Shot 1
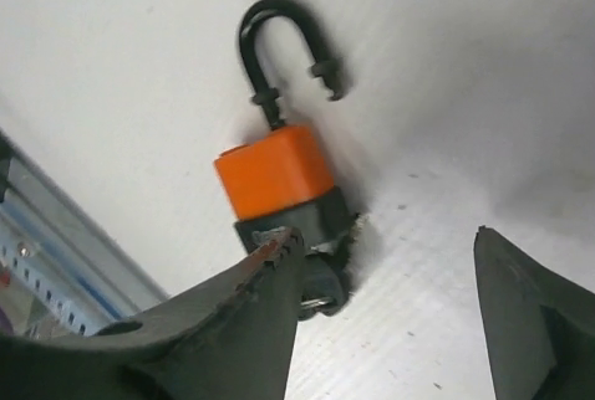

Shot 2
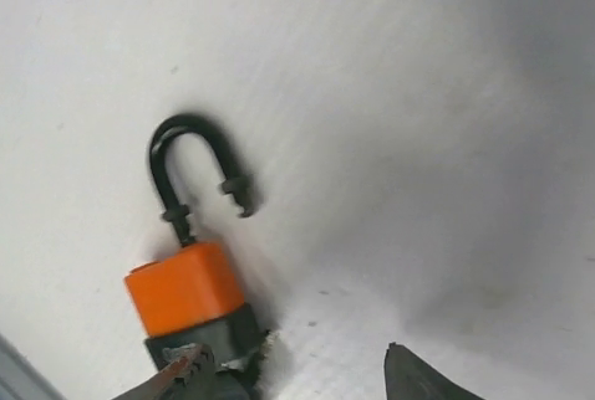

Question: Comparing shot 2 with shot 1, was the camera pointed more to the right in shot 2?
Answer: yes

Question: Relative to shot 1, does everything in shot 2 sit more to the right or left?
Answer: left

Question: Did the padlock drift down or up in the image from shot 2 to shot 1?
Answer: up

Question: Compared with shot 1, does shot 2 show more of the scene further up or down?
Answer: up

